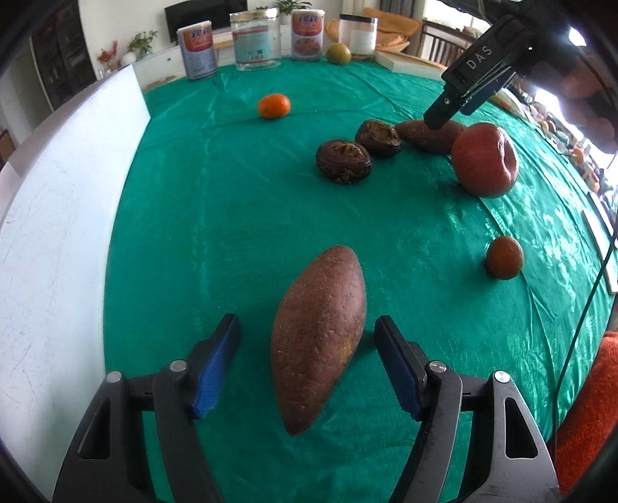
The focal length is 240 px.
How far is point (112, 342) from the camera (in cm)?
11.0
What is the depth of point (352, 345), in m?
0.098
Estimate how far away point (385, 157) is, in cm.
18.9
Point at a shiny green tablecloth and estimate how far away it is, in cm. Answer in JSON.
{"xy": [231, 193], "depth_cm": 16.9}
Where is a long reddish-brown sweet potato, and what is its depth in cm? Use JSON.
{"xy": [318, 337], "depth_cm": 9.0}
